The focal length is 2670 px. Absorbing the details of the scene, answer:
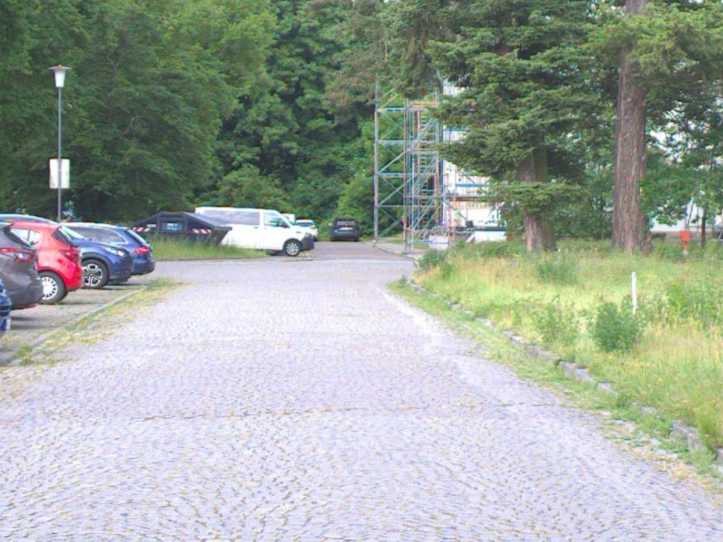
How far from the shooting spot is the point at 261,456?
1677cm

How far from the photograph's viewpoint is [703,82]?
66498 millimetres

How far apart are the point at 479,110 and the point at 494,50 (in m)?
1.66

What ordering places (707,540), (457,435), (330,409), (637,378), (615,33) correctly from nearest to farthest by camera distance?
(707,540), (457,435), (330,409), (637,378), (615,33)

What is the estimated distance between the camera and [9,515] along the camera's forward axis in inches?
534

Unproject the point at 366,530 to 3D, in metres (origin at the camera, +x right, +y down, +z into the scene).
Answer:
(0.03, 1.23, 12.76)

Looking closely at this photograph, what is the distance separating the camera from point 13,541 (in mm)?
12364

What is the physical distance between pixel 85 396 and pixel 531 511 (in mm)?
9445

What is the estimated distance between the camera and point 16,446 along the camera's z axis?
57.9ft

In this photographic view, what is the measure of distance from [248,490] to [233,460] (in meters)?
1.62

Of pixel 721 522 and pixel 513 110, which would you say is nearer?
pixel 721 522

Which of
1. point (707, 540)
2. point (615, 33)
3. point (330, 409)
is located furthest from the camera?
point (615, 33)

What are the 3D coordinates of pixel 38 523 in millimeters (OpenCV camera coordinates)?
(-1592, 1236, 13149)

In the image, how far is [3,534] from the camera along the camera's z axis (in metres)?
12.6

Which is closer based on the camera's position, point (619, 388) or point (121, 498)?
point (121, 498)

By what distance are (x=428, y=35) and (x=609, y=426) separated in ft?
166

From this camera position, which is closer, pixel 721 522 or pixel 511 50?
pixel 721 522

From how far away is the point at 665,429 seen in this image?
19.8 m

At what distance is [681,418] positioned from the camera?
20.1 meters

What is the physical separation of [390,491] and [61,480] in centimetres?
204

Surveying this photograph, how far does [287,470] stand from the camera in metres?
15.7

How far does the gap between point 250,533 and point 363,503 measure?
56.9 inches

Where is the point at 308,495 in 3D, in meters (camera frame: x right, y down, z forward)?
(-0.28, 1.19, 14.22)
